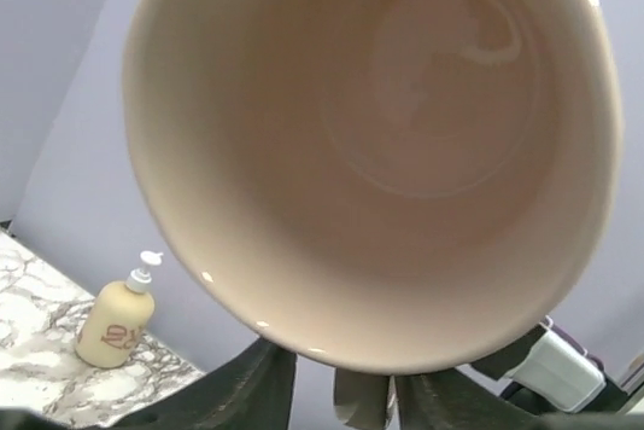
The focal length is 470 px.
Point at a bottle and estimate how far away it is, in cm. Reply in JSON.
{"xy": [123, 308], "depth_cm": 66.3}
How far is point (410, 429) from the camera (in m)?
0.096
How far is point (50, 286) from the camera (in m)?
0.775
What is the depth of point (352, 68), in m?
0.142
